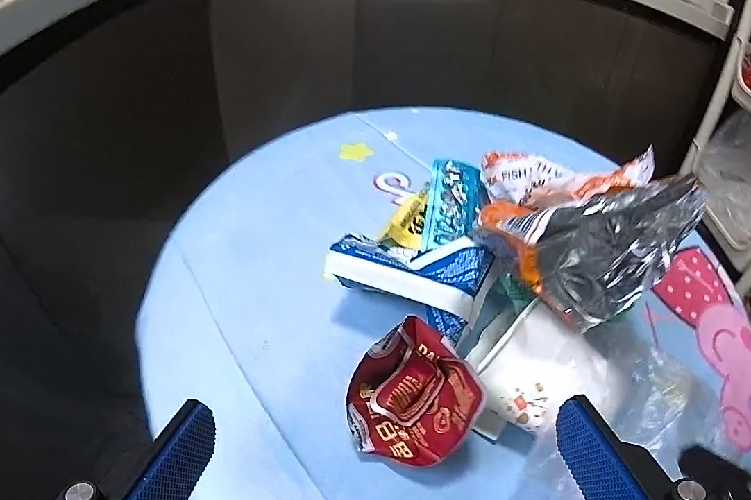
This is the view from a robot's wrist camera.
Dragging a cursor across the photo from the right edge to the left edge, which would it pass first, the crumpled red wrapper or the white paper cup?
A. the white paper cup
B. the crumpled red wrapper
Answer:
A
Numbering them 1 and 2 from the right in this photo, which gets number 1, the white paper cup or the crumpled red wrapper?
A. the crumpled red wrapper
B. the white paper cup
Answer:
B
